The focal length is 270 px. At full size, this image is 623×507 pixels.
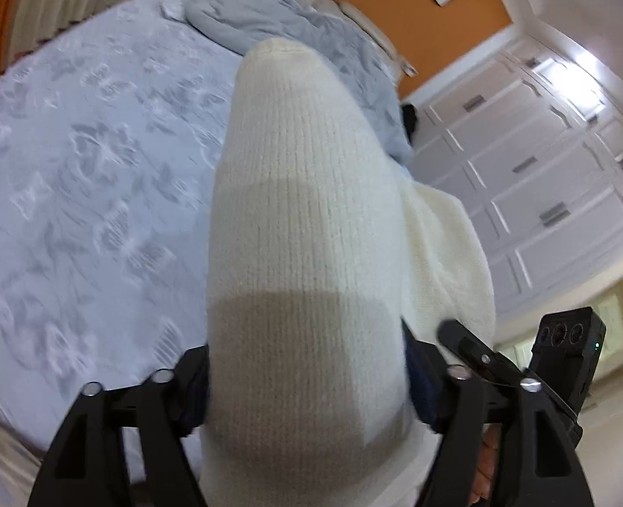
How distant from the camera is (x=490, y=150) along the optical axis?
1696 mm

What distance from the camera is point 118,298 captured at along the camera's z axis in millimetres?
268

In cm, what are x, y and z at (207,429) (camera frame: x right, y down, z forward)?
(-3.7, 6.3, 7.7)

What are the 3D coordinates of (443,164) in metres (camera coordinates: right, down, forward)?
(1.147, -0.766, 2.057)

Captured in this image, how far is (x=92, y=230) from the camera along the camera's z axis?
27.2cm

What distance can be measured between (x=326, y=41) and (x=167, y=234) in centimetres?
151.4

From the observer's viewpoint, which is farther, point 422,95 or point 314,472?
point 422,95

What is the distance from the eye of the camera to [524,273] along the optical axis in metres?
1.373

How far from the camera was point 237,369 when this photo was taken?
8.1 centimetres

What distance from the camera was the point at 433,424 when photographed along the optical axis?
62mm

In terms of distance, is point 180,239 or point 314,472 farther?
point 180,239

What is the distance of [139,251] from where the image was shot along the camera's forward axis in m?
0.311

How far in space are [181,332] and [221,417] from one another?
0.897 ft

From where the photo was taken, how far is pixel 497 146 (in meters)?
1.649

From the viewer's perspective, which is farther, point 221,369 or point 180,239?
point 180,239

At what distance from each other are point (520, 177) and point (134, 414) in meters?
2.212

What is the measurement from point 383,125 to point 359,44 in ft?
2.281
